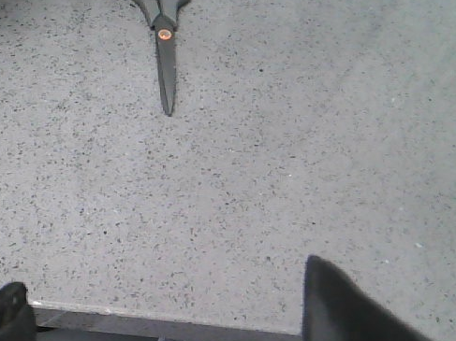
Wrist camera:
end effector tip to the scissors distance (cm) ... 34
